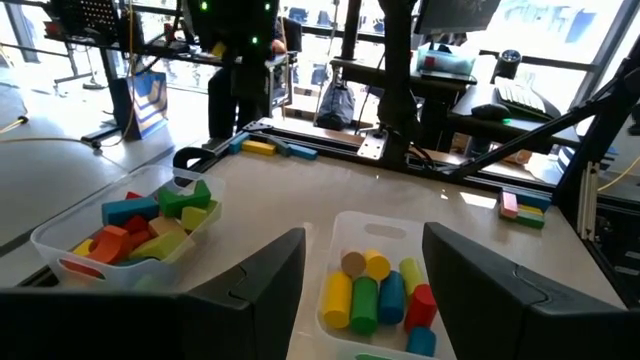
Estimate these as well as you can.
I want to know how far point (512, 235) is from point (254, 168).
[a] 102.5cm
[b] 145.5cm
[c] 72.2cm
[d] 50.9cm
d

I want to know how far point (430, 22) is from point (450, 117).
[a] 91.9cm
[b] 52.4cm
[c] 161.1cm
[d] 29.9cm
d

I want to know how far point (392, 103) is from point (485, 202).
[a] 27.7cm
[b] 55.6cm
a

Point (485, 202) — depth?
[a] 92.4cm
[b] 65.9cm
b

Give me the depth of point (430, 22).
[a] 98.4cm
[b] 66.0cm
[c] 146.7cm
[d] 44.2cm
a

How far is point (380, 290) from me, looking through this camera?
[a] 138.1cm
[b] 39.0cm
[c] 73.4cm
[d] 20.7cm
b

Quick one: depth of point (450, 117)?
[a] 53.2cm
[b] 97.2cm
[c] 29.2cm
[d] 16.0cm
b

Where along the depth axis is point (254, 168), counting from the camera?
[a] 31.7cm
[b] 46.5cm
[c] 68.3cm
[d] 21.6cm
c

